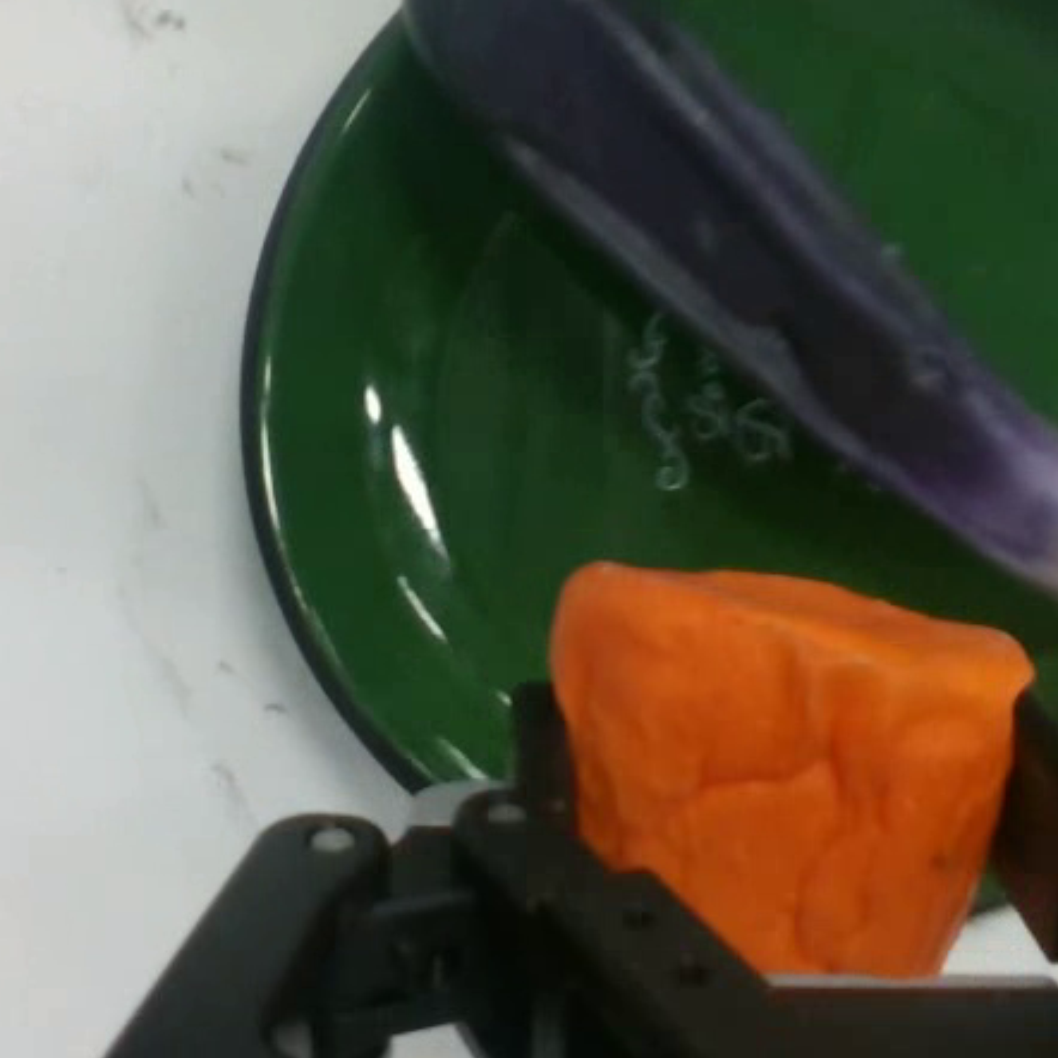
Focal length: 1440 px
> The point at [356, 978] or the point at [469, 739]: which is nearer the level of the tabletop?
point at [469, 739]
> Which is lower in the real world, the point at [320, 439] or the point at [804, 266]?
point at [320, 439]
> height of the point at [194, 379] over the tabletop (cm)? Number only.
0.0
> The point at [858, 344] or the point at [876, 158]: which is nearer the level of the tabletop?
point at [876, 158]
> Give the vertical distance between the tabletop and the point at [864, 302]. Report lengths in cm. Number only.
3.9
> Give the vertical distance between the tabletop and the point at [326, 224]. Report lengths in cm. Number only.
2.5
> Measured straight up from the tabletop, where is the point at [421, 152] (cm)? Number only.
1.8
